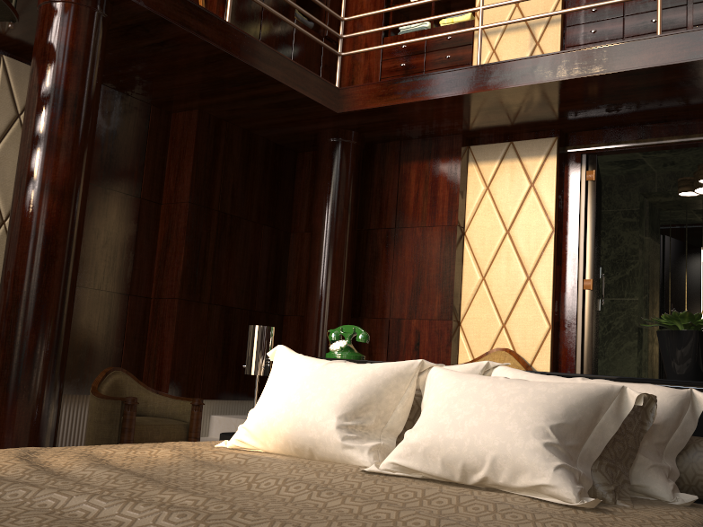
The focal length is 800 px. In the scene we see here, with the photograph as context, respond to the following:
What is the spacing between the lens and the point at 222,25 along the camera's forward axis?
4076mm

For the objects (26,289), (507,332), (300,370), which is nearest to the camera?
(300,370)

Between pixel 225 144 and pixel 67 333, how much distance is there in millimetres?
2180

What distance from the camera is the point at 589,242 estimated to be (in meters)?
4.89

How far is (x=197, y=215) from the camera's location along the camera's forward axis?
503 cm

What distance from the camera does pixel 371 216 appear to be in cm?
547

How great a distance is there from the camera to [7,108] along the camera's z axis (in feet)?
13.8

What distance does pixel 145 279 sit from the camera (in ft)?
16.4

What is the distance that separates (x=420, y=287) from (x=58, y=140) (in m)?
2.56

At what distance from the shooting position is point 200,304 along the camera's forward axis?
199 inches

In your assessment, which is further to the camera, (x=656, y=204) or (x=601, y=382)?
(x=656, y=204)

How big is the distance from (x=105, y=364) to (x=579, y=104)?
3139 millimetres

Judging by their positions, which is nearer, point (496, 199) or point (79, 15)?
point (79, 15)

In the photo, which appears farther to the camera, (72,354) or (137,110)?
(137,110)

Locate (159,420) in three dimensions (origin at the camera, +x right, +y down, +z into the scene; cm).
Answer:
(-99, 81, 411)

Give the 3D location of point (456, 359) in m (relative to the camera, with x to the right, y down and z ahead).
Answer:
(0.66, 0.61, 5.06)

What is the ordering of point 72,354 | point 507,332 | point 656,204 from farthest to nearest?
point 656,204
point 507,332
point 72,354

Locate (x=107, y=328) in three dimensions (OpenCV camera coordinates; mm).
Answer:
(-1455, 384, 4732)

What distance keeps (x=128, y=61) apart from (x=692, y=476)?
3.51 m

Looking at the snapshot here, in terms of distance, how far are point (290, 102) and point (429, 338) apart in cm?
171

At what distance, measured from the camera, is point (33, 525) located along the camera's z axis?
108cm

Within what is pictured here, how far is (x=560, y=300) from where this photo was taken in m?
4.89

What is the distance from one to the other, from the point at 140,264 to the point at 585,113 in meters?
2.84
